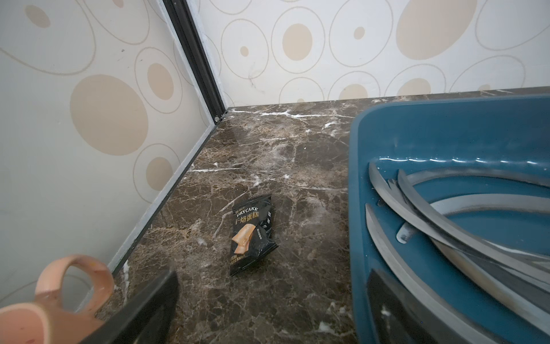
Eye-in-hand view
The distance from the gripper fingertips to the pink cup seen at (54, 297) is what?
approximately 14.3 cm

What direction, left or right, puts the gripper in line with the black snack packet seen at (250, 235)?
left

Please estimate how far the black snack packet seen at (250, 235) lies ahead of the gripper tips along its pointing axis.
approximately 8.4 cm

